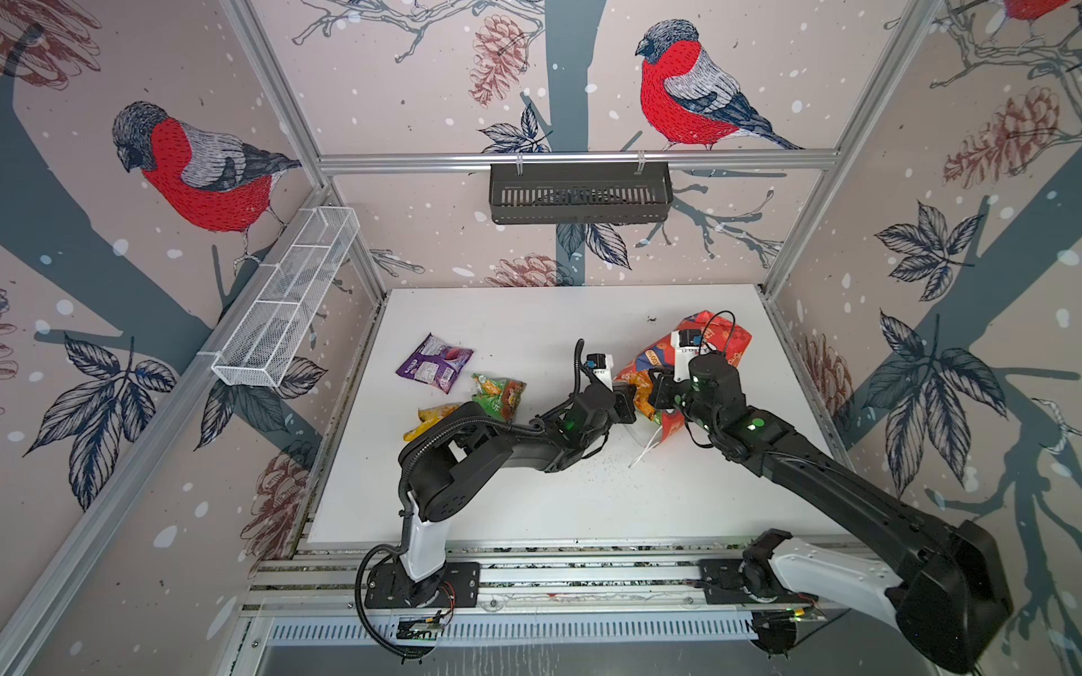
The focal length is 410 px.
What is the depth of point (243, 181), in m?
0.758
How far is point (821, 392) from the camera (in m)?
1.039
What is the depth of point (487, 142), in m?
0.936
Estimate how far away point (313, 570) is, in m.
0.778
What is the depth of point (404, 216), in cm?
108.1
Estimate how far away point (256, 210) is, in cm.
78.9
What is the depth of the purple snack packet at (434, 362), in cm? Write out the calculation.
Physical size ≈ 10.5 cm
Edge pixels: (426, 382), (442, 343)
Size in the image = √((442 − 426)² + (382 − 343)²) = 42 px
Distance = focal length × physical size / size in the image = 410 × 10.5 / 42 = 102.5 cm
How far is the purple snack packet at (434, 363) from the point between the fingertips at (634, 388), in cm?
49.0
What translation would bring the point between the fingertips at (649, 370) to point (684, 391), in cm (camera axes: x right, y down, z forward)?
3.0, 2.1, -12.6
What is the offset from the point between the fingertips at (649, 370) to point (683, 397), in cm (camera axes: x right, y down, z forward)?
2.6, 3.0, -13.0
